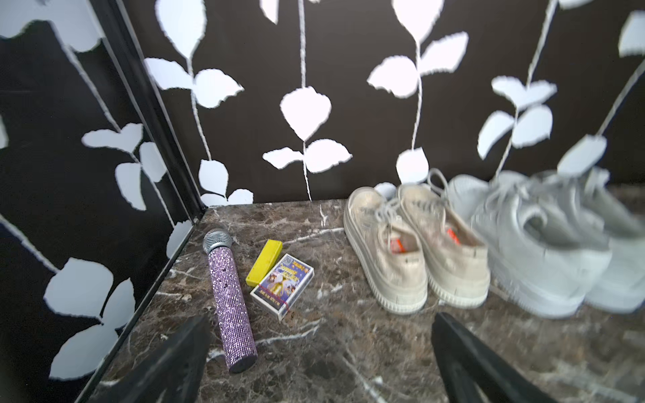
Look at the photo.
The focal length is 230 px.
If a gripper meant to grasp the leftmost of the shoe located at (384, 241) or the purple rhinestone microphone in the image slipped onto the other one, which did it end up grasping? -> the shoe
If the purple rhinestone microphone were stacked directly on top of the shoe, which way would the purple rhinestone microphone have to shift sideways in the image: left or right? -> right
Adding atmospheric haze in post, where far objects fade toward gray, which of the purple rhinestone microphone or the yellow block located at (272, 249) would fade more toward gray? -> the yellow block
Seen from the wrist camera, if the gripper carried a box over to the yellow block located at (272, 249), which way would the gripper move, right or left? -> left
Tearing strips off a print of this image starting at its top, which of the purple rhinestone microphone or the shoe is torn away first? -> the shoe
